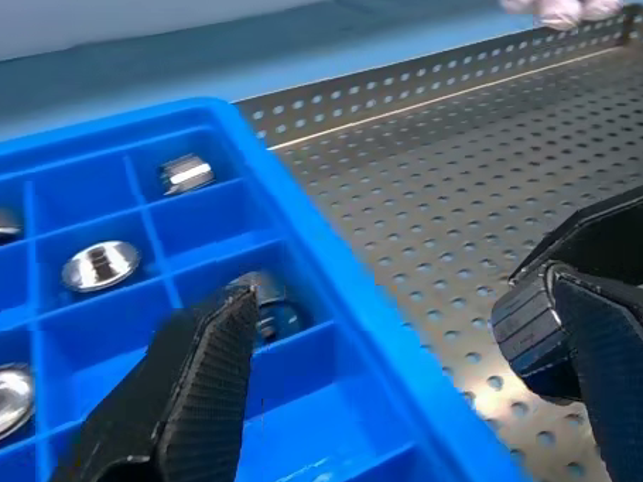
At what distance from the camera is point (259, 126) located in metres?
0.415

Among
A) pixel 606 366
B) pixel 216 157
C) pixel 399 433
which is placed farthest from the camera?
pixel 216 157

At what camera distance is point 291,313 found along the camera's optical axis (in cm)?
24.1

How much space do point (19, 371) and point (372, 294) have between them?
5.57 inches

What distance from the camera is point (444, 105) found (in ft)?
1.467

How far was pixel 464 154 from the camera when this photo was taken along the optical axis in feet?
1.271

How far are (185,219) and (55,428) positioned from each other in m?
0.134

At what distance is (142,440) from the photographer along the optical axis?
0.065 m

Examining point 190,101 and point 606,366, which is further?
point 190,101

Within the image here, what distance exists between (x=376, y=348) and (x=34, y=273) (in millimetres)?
166

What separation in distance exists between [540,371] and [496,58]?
409 millimetres

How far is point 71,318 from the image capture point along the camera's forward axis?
0.240m

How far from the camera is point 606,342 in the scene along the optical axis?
8.5 centimetres

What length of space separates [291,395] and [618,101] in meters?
0.369

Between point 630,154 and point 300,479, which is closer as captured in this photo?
point 300,479

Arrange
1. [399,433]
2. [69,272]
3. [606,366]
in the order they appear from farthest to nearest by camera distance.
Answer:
[69,272] → [399,433] → [606,366]

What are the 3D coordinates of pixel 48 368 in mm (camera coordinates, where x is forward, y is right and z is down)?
(222, -105, 49)

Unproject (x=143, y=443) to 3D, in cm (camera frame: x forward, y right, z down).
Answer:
(6.5, -2.0, 2.3)

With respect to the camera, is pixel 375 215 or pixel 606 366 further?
pixel 375 215

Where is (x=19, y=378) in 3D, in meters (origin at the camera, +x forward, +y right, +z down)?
(0.223, -0.117, 0.053)

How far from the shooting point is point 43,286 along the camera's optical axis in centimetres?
26.1

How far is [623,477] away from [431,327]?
18.6 cm

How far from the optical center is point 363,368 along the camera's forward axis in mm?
204
